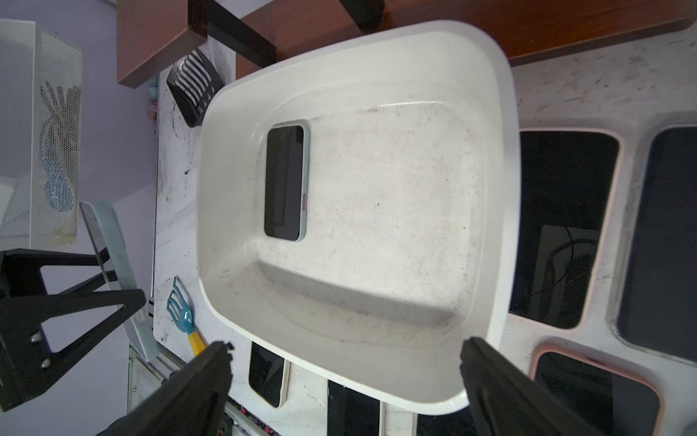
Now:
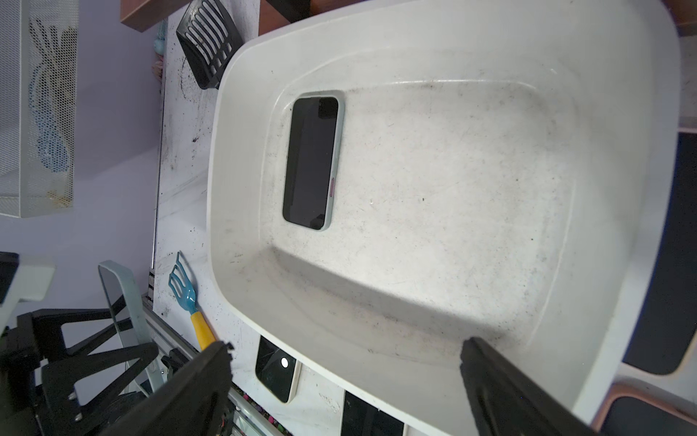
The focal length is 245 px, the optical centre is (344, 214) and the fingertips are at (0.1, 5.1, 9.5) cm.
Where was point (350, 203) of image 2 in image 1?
[320, 214]
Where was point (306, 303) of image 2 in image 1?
[288, 308]
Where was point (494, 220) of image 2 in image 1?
[434, 215]
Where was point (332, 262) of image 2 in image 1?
[310, 268]
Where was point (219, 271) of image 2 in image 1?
[209, 286]
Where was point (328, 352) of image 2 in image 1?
[308, 346]
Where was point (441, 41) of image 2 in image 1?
[373, 75]
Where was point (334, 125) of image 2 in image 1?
[302, 149]
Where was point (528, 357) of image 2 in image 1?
[467, 328]
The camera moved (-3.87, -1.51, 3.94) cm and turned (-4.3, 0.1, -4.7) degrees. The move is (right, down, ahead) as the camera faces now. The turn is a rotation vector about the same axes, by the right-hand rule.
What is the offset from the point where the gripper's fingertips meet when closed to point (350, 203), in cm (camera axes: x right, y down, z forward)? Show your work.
Same point in image 1: (320, 214)
Lens distortion: small
Corrected for the turn = (320, 214) rotated by (4.3, -0.1, 4.7) degrees = (320, 194)
Parallax in x = 320 - 350 = -30 px
Pixels from centre = 320 - 344 = -24 px
Depth = (focal length * move right - pixels from centre * move ahead) / parallax = (245 * (-3.87) - (-24) * 3.94) / (-30) = (-948.15 - (-94.56)) / (-30) = -853.59 / (-30) = 28.5 cm
Right of the camera = (x - centre x) * depth / focal length = (350 - 344) * 28.5 / 245 = 0.7 cm
Down from the camera = (y - centre y) * depth / focal length = (203 - 214) * 28.5 / 245 = -1.3 cm
Offset = (right, down, depth) - fingertips = (0.7, -1.3, 28.5) - (0.1, 5.1, 9.5) = (0.6, -6.4, 19.0) cm
Would closing now pinch that exact spot? no
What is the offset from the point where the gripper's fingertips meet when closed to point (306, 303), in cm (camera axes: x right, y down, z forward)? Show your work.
Same point in image 1: (288, 308)
Lens distortion: small
Corrected for the turn = (288, 308) rotated by (4.3, -0.1, 4.7) degrees = (282, 283)
Parallax in x = 282 - 306 = -24 px
Pixels from centre = 282 - 344 = -62 px
Depth = (focal length * move right - pixels from centre * move ahead) / parallax = (245 * (-3.87) - (-62) * 3.94) / (-24) = (-948.15 - (-244.28)) / (-24) = -703.87 / (-24) = 29.3 cm
Right of the camera: about -4.5 cm
Down from the camera: about 9.9 cm
Offset = (right, down, depth) - fingertips = (-4.5, 9.9, 29.3) - (0.1, 5.1, 9.5) = (-4.6, 4.8, 19.8) cm
Would closing now pinch that exact spot? no
